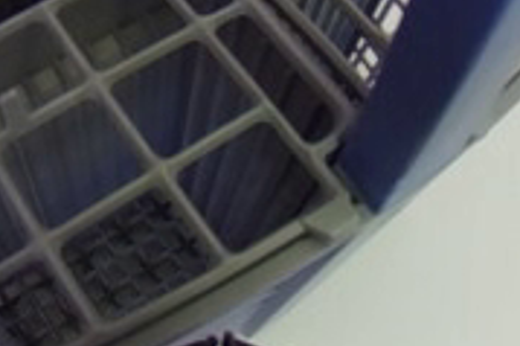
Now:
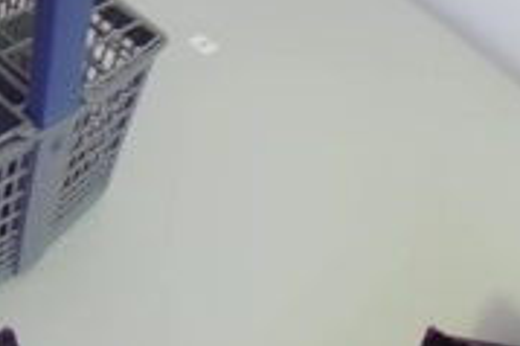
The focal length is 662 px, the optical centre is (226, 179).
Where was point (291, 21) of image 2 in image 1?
out of view
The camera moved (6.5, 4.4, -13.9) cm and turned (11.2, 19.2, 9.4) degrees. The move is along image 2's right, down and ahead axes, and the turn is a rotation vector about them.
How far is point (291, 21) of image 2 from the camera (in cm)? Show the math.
Same point in image 1: out of view, so can't triangulate
Depth ≈ 54.7 cm
